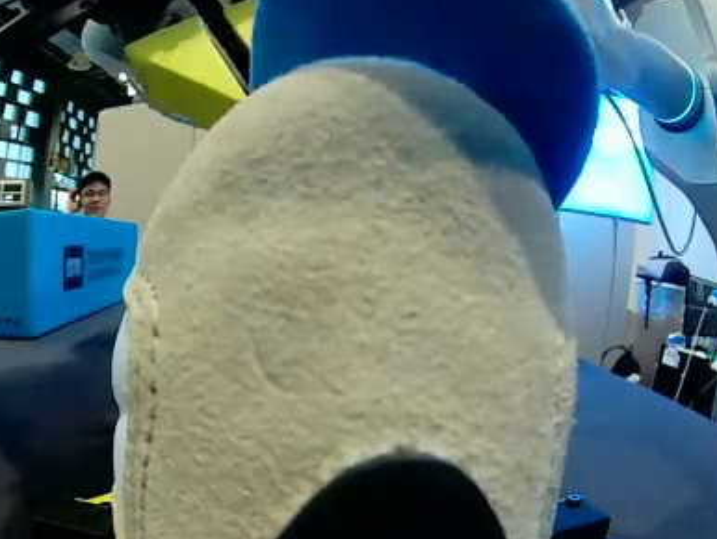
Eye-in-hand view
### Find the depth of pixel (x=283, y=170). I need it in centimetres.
Pixel (x=283, y=170) sits about 5.5 centimetres away.

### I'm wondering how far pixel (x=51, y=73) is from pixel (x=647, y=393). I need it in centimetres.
About 715.6 centimetres apart.

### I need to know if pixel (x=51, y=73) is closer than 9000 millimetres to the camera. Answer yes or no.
Yes

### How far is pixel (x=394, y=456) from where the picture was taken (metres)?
Depth: 0.046 metres.

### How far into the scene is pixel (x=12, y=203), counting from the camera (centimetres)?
246.1 centimetres.

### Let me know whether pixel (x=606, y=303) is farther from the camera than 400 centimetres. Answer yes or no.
No

